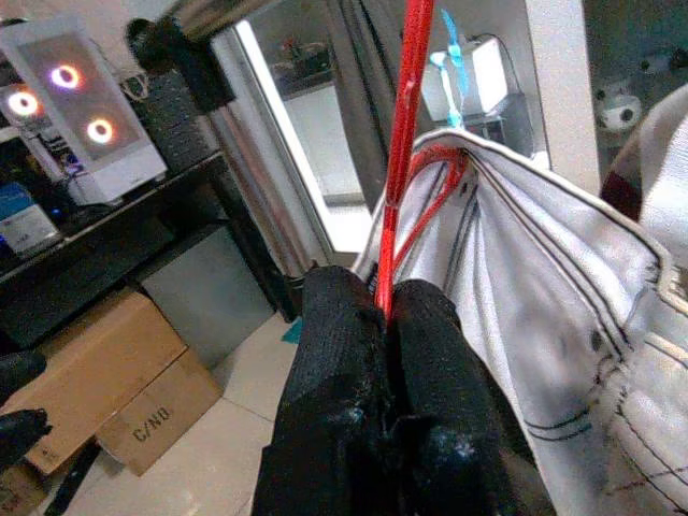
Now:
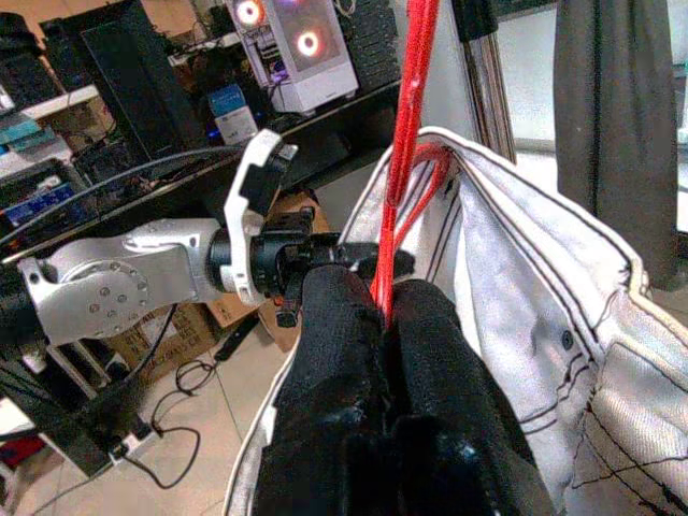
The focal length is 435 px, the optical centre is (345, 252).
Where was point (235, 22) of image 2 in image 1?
[8, 115]
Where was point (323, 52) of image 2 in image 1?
[119, 138]
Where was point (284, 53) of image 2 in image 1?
[72, 143]
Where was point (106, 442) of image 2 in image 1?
out of view
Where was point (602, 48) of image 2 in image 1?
[379, 109]
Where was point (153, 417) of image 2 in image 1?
out of view
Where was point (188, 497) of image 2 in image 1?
out of view
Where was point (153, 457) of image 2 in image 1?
out of view
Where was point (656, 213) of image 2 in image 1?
hidden
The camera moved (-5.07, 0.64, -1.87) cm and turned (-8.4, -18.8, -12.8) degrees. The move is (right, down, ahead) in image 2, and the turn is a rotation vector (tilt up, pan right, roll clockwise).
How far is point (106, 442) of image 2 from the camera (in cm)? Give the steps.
Match in image 1: out of view, so can't triangulate
Estimated depth ≈ 130.0 cm
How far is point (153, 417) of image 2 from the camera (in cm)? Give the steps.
Match in image 1: out of view, so can't triangulate
Estimated depth ≈ 136.9 cm
